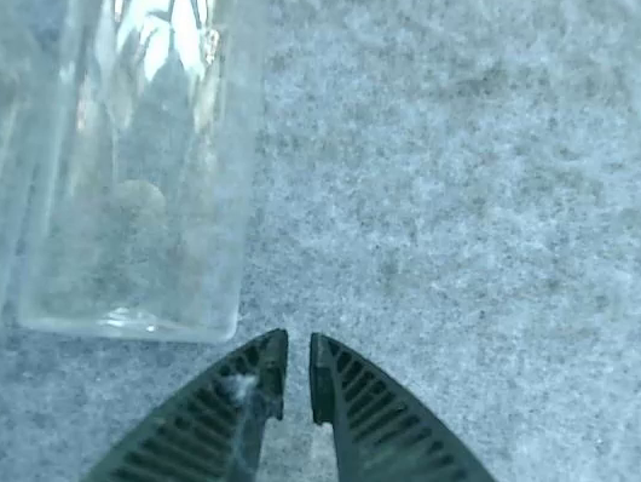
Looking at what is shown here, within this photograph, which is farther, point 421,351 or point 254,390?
point 421,351

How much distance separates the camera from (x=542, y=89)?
14.5 cm

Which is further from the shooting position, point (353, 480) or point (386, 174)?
point (386, 174)

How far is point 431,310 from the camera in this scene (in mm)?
136

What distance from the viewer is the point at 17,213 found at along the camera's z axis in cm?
13.3

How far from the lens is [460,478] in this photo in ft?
0.274

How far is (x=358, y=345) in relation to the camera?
134 mm

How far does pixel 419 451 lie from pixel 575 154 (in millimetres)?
94

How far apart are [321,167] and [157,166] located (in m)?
0.041

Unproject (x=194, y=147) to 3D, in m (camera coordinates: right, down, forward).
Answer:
(-0.032, -0.023, 0.138)

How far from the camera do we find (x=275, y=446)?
130 mm

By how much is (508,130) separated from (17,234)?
0.412ft

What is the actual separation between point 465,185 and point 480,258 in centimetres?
1.9

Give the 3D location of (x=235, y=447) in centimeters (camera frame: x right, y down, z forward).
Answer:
(-1.4, 3.4, 9.0)

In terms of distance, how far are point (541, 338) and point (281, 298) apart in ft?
0.219

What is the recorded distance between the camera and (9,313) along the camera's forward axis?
0.428 feet

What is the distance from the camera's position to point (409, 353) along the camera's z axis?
0.442ft

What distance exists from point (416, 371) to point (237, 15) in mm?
102

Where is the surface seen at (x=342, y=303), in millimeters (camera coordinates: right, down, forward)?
(6, 16, 135)

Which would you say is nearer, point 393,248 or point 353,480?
point 353,480

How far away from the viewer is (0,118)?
5.35 inches
